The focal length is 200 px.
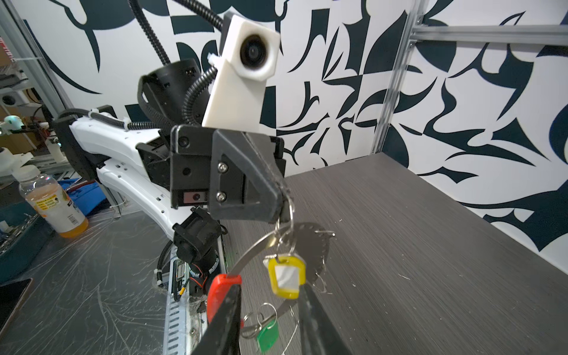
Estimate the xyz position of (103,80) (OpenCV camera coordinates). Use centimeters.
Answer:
(-40.7, -22.6, 48.5)

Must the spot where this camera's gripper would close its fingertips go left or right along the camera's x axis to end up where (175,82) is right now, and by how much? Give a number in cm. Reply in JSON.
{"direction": "left", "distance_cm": 9.3}

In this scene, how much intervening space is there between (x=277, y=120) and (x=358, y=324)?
56.8 centimetres

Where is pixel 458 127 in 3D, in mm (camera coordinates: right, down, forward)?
(570, -148, 603)

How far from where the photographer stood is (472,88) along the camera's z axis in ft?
1.824

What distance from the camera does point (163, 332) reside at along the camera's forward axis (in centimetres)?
37.8

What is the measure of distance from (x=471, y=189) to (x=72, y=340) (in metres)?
1.037

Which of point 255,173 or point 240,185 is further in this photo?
point 240,185

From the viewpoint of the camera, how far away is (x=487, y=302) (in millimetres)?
399

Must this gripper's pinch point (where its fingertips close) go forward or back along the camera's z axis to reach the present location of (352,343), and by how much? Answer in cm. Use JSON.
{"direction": "back", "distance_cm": 3.6}

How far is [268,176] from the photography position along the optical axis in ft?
0.399

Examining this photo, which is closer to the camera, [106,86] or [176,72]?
[176,72]

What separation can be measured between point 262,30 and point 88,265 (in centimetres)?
63.9

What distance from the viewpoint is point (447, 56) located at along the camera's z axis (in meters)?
0.596

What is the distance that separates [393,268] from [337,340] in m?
0.499

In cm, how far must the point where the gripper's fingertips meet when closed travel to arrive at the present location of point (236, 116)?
11.9

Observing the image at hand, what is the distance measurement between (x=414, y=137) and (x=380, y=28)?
0.371 metres

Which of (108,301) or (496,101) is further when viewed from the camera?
(496,101)

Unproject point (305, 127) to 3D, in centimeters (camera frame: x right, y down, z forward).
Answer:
(12.8, -18.3, 74.4)

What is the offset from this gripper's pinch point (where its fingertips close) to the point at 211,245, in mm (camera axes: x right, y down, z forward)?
(-118, 73, 306)

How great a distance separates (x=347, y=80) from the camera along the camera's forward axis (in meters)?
0.699

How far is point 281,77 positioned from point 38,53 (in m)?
0.564

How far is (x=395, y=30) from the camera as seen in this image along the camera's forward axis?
66.0 centimetres

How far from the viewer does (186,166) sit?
0.154 meters

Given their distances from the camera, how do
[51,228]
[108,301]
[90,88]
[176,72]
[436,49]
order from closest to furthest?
[176,72] < [108,301] < [90,88] < [51,228] < [436,49]

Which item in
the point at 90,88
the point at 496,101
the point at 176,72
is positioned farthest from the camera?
the point at 496,101

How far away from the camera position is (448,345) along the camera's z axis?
0.350 metres
